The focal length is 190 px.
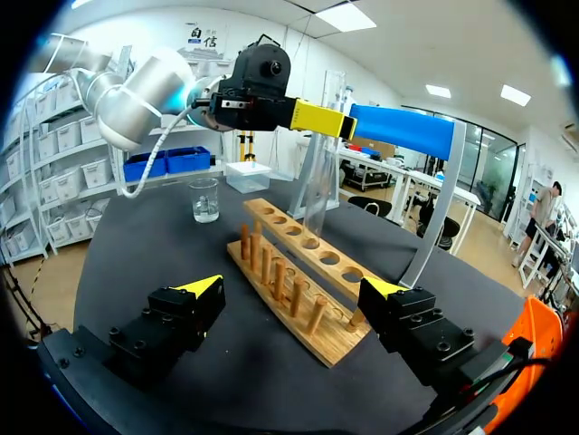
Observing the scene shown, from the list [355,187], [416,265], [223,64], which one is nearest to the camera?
[416,265]

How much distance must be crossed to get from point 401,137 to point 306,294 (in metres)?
0.279

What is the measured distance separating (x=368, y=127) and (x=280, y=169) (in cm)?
262.5

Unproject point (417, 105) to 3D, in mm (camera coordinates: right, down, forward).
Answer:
(3773, -3214, 4228)

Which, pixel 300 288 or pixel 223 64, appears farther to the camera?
pixel 223 64

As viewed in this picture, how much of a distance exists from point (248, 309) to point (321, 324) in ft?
0.299

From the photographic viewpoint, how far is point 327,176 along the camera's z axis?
169mm

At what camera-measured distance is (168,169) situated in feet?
4.593

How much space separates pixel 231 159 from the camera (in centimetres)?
200.1

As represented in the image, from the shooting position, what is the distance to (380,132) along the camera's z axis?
0.937ft

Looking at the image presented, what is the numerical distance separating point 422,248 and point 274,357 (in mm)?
244

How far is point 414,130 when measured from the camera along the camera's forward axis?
240 mm

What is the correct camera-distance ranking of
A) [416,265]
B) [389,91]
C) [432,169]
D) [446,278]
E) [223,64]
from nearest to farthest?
[416,265], [446,278], [223,64], [432,169], [389,91]

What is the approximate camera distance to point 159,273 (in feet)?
0.760

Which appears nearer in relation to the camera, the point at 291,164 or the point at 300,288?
the point at 300,288

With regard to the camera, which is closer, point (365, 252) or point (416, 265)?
point (416, 265)

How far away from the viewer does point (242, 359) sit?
14.7 cm

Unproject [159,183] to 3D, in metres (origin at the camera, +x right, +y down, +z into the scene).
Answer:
(-1.439, -0.301, 1.675)

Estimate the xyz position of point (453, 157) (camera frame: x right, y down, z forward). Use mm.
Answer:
(229, -77, 192)

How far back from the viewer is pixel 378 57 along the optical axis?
2.415m

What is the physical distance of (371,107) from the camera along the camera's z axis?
0.294m

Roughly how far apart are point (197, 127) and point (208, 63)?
64.6cm

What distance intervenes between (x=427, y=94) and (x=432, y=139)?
553.6 centimetres
